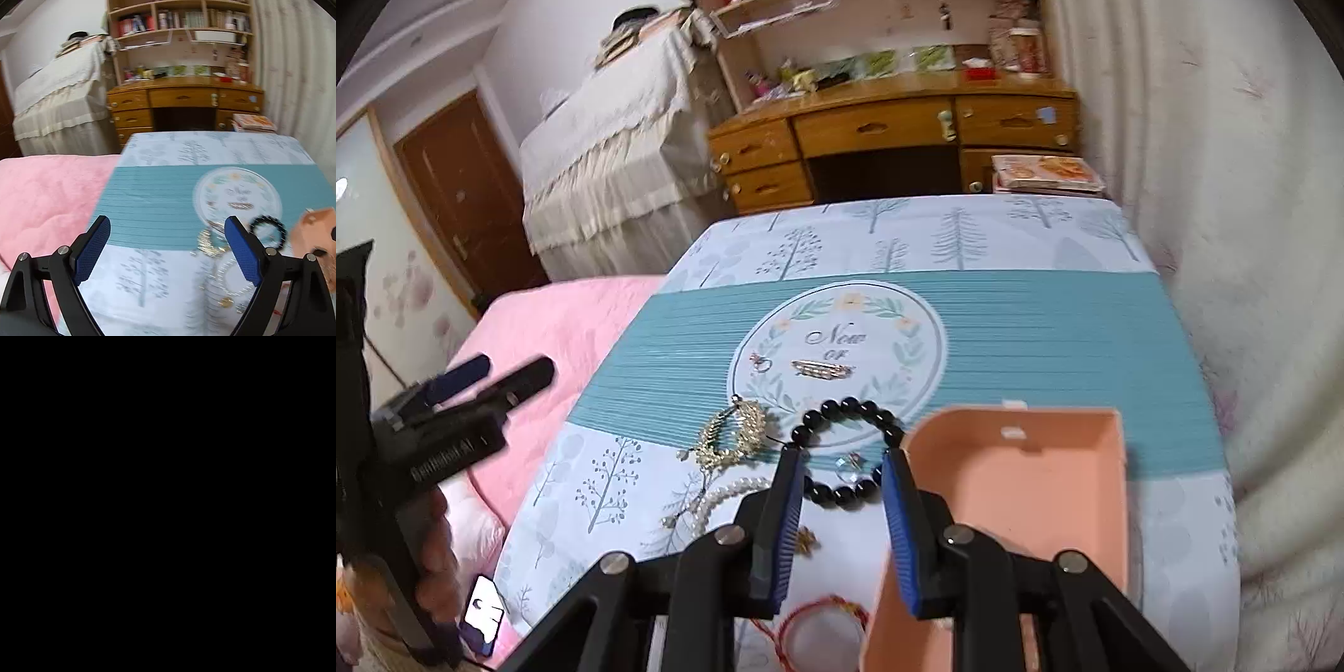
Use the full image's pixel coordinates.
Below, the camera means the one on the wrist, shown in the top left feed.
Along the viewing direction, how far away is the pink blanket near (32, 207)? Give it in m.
The camera is 0.501 m from the pink blanket near (32, 207).
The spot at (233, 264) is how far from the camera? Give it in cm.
Close to 21.4 cm.
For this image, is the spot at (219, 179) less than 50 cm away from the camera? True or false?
True
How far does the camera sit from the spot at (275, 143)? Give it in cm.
47.2 cm or so.
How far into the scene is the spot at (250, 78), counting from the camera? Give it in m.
Roughly 1.064 m from the viewpoint.
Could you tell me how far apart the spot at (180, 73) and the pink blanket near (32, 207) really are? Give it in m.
~1.605 m
